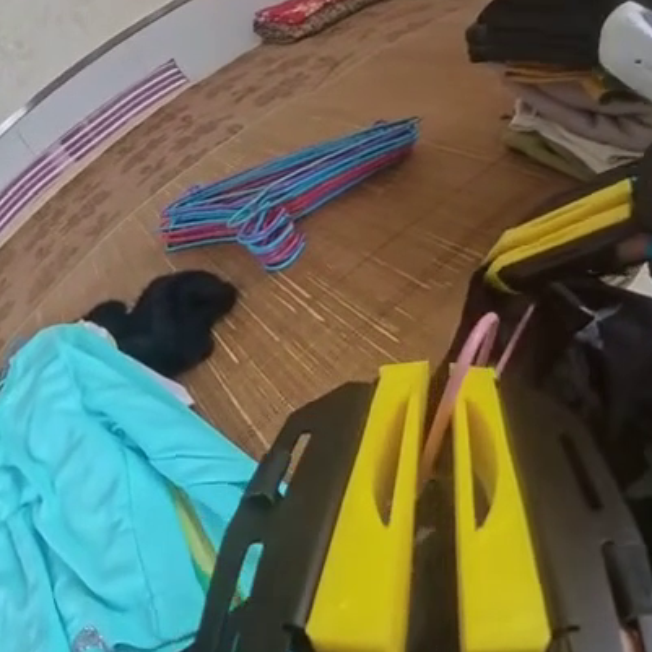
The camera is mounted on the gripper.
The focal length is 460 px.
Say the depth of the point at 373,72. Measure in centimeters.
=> about 118.3cm
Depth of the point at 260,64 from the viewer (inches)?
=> about 69.5in
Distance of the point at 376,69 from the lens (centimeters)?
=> about 119.8cm
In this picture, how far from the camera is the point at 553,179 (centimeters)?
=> about 59.8cm
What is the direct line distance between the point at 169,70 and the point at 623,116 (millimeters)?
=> about 2067mm
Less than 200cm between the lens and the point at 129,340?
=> yes
